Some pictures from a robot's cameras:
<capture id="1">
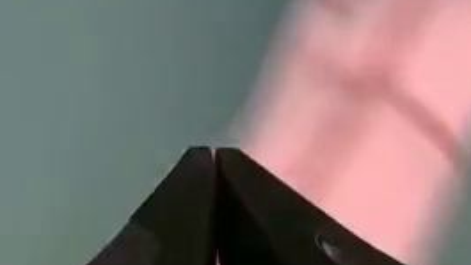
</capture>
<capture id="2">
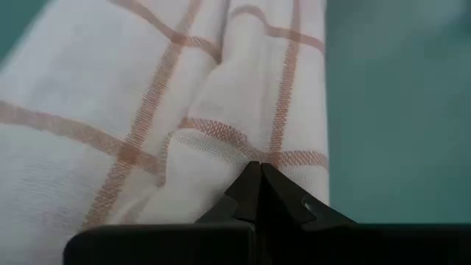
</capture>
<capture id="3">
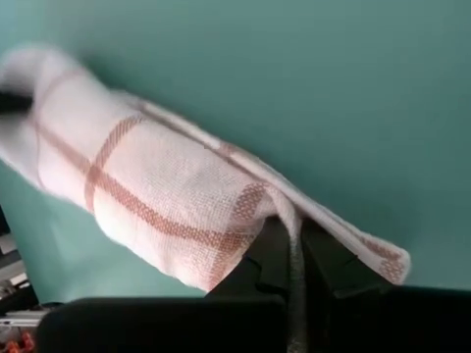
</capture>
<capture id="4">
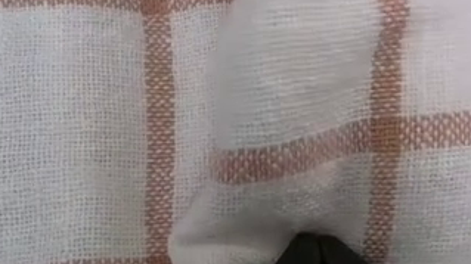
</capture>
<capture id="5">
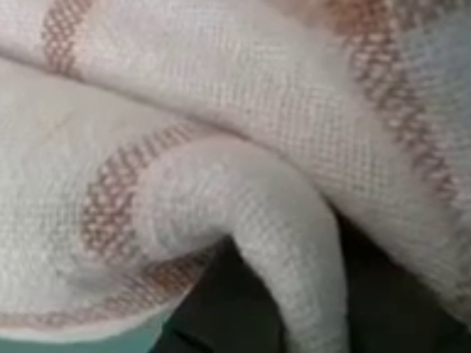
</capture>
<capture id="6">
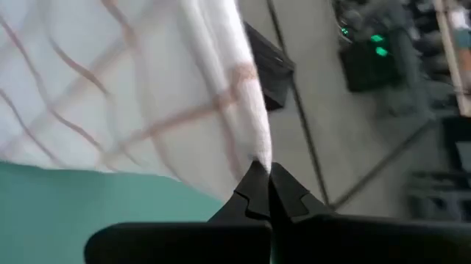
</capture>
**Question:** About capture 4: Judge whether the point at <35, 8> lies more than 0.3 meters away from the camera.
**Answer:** no

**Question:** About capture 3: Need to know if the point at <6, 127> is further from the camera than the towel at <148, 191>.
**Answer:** yes

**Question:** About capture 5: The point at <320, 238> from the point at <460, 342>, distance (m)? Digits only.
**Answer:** 0.022

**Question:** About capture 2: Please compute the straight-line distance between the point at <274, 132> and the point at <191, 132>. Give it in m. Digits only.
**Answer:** 0.038

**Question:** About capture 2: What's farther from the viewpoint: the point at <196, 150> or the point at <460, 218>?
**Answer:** point at <460, 218>

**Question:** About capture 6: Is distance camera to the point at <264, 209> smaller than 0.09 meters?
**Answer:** yes

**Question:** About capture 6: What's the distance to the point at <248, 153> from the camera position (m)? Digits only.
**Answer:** 0.114

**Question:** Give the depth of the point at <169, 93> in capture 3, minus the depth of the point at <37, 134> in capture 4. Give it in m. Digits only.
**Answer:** 0.045

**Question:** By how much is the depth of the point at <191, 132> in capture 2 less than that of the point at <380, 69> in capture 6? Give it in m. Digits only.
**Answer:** 2.189

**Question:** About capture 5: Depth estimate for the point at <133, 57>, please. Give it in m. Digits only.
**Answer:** 0.115

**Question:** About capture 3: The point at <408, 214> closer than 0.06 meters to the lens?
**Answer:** no

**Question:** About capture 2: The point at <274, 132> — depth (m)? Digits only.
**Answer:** 0.111

